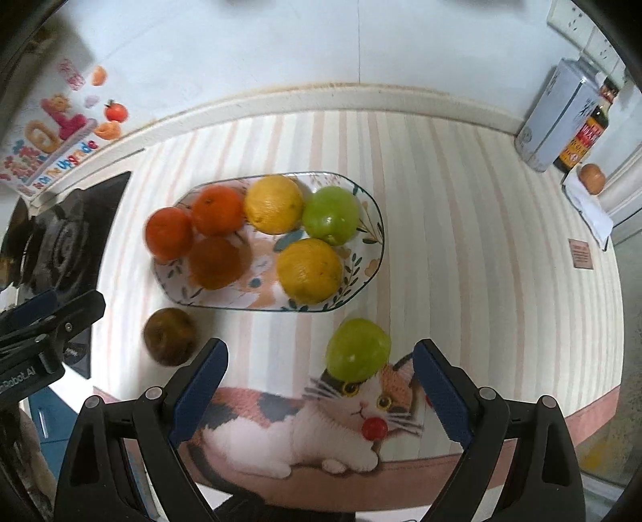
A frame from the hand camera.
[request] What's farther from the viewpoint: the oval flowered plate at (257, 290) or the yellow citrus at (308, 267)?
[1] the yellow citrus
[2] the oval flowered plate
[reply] [2] the oval flowered plate
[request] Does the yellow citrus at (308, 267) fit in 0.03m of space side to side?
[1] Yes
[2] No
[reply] [2] No
